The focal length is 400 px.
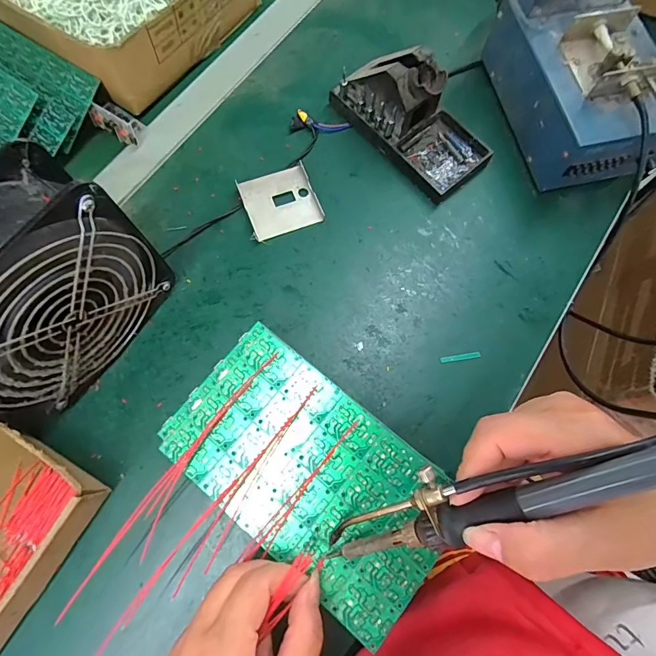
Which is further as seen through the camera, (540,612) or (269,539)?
(269,539)

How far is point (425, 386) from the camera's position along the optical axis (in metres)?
0.343

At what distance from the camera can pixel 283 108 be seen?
0.427m

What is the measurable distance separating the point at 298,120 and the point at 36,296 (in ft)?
0.982

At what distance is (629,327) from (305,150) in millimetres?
553

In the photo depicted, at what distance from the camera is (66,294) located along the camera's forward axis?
254mm

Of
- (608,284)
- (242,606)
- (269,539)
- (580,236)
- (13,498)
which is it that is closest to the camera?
(242,606)

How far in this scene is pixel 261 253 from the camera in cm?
37.4

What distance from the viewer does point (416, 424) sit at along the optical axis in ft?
1.090

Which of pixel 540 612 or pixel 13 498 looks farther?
pixel 13 498

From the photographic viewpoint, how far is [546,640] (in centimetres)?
19.7

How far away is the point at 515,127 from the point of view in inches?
16.26

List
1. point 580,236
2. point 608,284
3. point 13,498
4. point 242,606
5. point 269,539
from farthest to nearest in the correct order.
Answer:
1. point 608,284
2. point 580,236
3. point 13,498
4. point 269,539
5. point 242,606

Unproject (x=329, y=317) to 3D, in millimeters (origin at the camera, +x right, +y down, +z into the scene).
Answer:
(1, -10, 359)

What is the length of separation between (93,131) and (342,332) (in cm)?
33.9

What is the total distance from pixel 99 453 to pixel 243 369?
0.507 ft

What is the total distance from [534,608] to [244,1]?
1.992 ft

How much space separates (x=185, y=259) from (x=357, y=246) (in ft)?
0.531

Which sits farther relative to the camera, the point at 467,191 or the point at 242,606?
the point at 467,191

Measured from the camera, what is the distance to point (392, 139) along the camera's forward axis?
15.64 inches

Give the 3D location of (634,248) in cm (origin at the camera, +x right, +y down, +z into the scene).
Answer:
(53.1, -13.8, 69.1)

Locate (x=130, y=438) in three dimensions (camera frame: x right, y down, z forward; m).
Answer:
(-0.161, 0.090, 0.326)

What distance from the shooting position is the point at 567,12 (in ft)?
1.245
